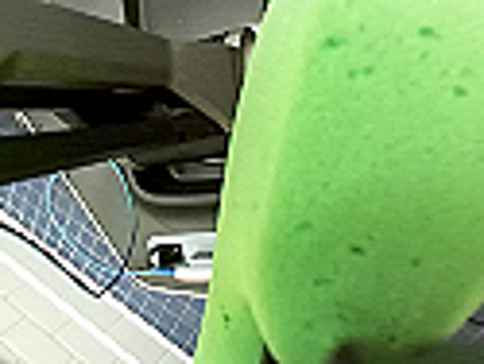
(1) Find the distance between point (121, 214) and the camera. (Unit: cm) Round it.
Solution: 47
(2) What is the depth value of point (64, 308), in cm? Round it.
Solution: 90
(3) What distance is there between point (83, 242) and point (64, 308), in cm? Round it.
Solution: 18
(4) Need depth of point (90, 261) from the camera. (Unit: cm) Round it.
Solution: 96
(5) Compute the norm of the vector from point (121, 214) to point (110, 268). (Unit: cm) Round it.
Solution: 56
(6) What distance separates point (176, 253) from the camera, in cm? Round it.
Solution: 44
